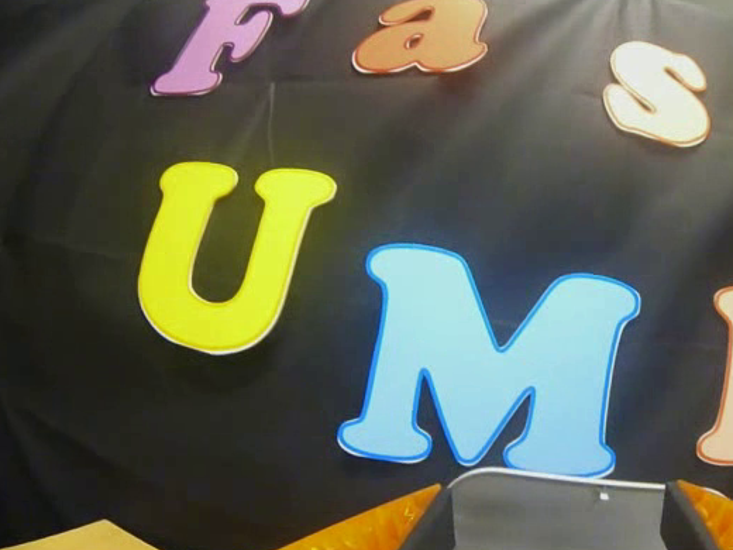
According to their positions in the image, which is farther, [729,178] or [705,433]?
[729,178]

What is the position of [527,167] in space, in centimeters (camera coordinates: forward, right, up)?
(54.2, 20.1, 16.2)

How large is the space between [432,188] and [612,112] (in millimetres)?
291

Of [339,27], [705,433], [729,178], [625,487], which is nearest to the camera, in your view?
[625,487]

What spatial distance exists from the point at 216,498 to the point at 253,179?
1.659ft

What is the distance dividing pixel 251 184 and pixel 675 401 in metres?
0.659

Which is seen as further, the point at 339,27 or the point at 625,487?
the point at 339,27

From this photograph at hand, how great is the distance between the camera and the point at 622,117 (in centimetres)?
52.7

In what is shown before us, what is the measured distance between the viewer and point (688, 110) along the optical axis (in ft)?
1.663

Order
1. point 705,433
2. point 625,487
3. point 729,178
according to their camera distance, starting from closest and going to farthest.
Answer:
point 625,487 < point 705,433 < point 729,178

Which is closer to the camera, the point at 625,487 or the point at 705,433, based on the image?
the point at 625,487

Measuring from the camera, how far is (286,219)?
59.3 centimetres

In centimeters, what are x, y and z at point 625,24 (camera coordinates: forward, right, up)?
(56.0, 37.5, 50.2)

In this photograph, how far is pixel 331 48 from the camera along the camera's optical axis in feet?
2.119

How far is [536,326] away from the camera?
494 millimetres

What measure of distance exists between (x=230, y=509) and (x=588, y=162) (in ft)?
2.468

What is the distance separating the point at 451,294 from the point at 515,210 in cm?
14.4

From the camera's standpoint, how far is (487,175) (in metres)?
0.552

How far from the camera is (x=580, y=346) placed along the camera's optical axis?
1.564ft

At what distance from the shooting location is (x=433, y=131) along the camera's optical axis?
58.2cm

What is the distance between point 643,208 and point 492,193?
20.3 cm

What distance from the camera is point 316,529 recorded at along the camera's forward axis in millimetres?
523

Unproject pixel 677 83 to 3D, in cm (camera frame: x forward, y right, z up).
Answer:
(52.0, 44.5, 36.2)
